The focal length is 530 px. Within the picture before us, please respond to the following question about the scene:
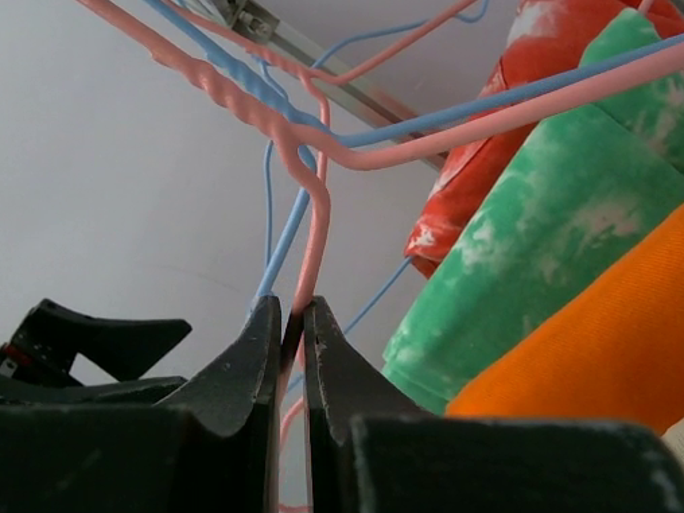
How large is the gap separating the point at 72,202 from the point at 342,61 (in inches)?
13.94

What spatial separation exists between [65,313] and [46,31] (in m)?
0.318

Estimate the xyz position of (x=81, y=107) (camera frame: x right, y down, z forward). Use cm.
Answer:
(-28.9, -16.6, 55.9)

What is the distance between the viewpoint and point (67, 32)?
52.7cm

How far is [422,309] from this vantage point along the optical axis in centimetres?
28.2

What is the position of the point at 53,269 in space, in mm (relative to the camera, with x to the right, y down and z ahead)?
(-357, 17, 629)

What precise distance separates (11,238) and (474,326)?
0.574m

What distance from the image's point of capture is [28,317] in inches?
15.36

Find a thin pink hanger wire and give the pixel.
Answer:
(313, 247)

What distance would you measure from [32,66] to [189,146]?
0.601 feet

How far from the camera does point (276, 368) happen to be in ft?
0.320

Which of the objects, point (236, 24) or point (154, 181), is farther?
point (154, 181)

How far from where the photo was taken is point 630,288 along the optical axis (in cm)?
19.5

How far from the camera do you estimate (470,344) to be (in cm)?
27.2

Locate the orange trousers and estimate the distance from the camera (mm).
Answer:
(633,314), 192 mm

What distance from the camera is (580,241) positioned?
27.0 cm

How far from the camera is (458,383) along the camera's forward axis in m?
0.274

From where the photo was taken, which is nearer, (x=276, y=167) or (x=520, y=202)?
(x=520, y=202)

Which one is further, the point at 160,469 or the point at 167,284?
the point at 167,284
